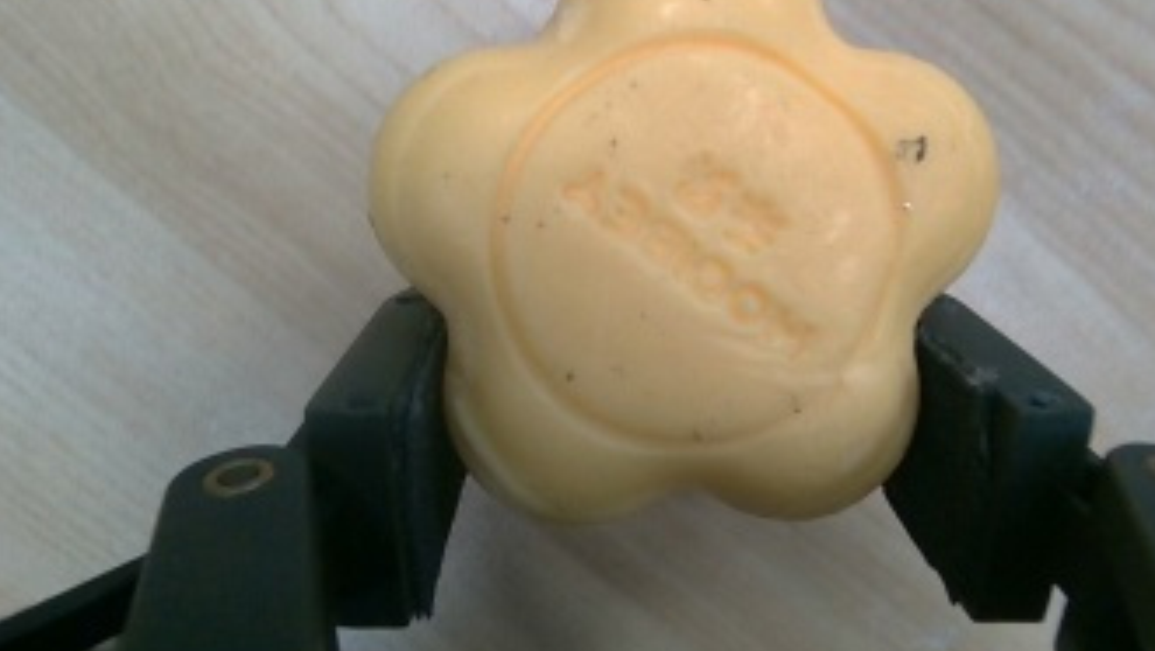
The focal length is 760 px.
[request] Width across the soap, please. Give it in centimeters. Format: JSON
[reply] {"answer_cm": 5.9}
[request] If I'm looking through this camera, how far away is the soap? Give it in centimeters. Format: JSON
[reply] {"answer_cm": 6.6}
